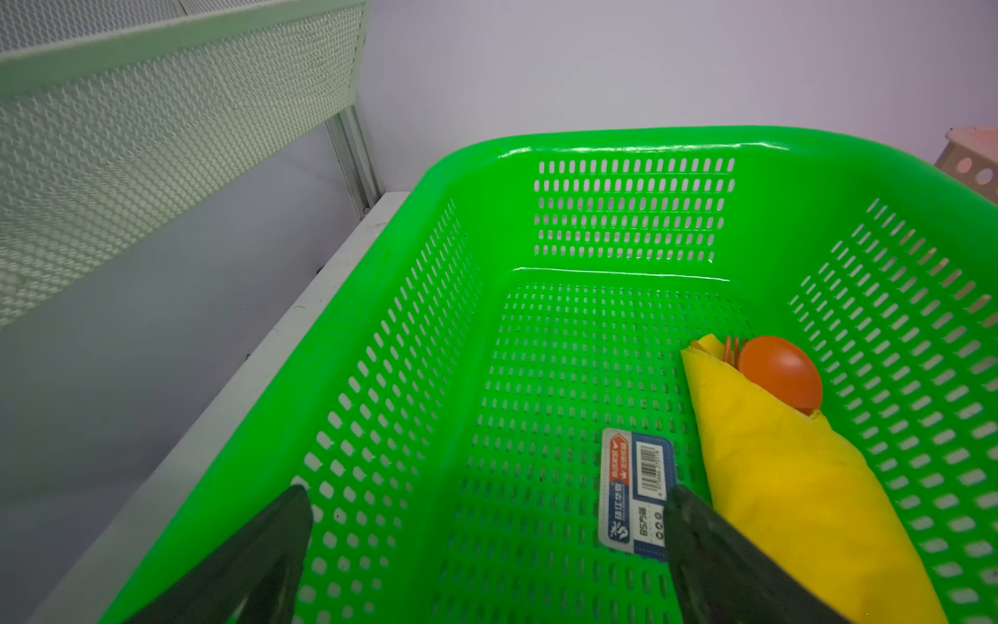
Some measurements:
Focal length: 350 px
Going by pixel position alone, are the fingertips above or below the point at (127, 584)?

In the image, the fingertips are above the point at (127, 584).

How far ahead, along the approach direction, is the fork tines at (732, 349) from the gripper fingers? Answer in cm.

13.7 centimetres in the pointing direction.

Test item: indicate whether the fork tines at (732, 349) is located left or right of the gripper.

My answer: right.

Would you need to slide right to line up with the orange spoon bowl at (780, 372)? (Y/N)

Y

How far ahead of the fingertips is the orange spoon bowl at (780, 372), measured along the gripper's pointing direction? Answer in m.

Something like 0.105 metres.

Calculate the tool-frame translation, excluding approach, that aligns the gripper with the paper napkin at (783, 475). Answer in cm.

To line the gripper up with the paper napkin at (783, 475) in its own frame, it should move 13.8 centimetres to the right and 5.1 centimetres down.

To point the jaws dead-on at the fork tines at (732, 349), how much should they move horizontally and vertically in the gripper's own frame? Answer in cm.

The alignment correction needed for the fork tines at (732, 349) in the gripper frame is 16.6 centimetres to the right and 4.2 centimetres down.

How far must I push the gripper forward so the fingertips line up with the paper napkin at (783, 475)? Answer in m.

About 0.050 metres along the axis.

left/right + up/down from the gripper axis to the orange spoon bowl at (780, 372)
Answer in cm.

Move 17.3 centimetres to the right and 3.7 centimetres down.

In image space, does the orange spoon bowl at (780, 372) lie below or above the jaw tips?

The orange spoon bowl at (780, 372) appears above the jaw tips in the frame.

